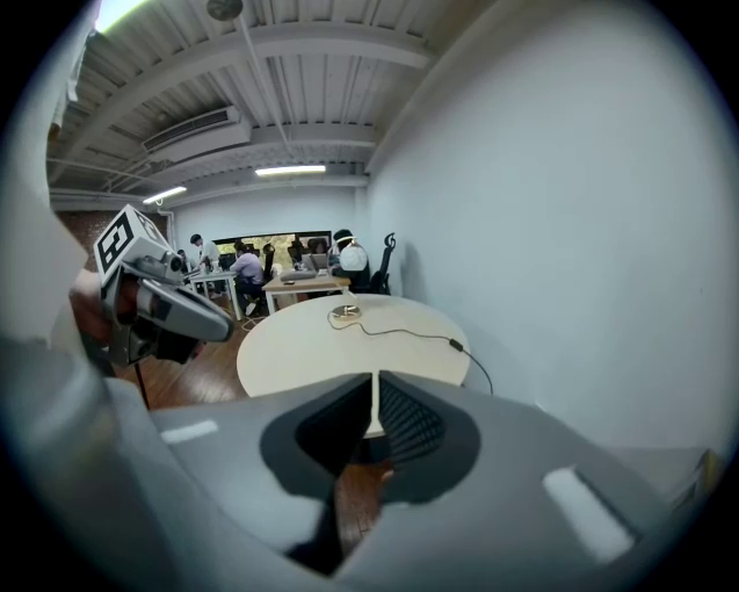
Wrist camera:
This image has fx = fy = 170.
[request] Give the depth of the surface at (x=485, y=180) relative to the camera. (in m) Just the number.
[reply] 0.782
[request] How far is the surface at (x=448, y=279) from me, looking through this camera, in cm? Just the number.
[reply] 126.0
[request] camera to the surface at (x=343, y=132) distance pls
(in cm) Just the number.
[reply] 202.4
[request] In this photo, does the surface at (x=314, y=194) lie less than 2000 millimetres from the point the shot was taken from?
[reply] no
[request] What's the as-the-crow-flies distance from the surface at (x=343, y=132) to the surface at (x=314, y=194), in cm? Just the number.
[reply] 190.9
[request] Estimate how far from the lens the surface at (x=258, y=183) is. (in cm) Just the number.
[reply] 294.3
